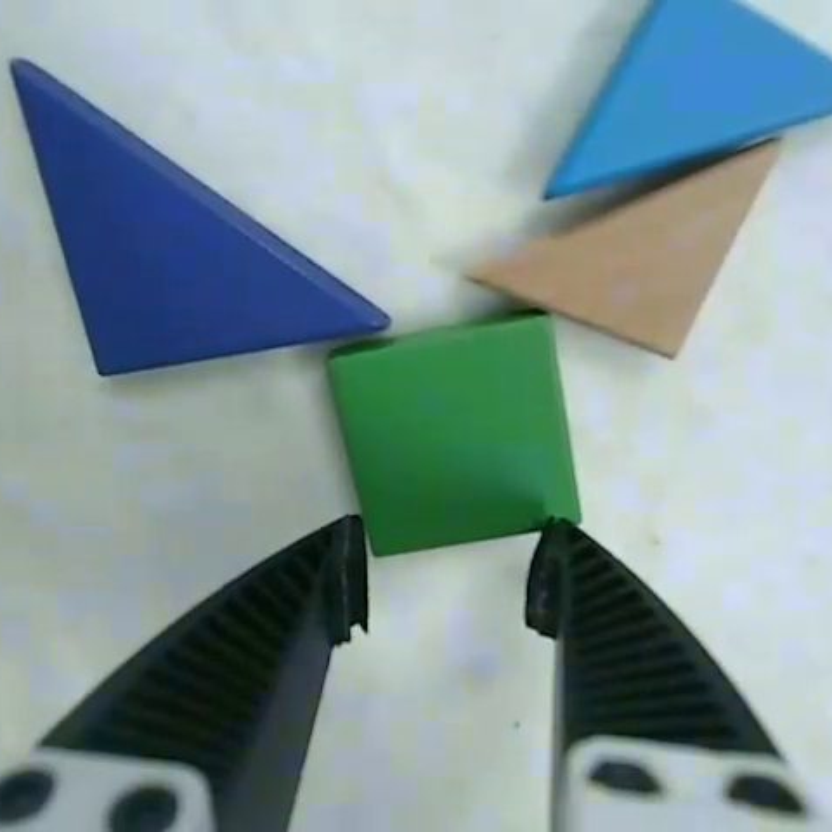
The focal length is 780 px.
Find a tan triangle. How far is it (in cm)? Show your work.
Location: (643, 252)
Opposite edges: (621, 203), (682, 345)
Span in the image = sqrt((682 - 621)^2 + (345 - 203)^2) = 155 px
Real span ≈ 2.3 cm
Distance = focal length * real span / span in the image = 780 * 2.3 / 155 = 11.6 cm
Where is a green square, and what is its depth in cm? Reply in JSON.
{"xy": [449, 434], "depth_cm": 12.3}
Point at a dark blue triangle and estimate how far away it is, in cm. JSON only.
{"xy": [167, 252], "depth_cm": 11.7}
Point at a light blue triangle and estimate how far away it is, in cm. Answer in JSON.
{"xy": [702, 87], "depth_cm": 10.4}
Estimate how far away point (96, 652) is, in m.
0.151
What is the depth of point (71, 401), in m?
0.135
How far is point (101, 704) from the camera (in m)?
0.086
